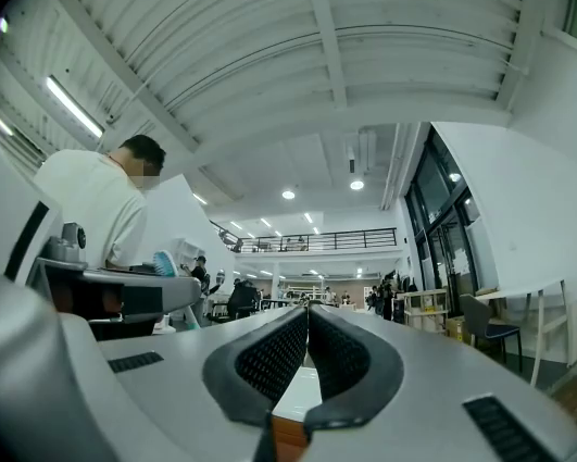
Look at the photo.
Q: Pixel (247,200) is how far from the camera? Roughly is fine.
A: 7.8m.
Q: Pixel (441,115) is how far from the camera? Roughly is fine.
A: 0.9m.
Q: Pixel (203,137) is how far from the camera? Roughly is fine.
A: 1.8m.
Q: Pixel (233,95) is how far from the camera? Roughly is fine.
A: 1.3m.
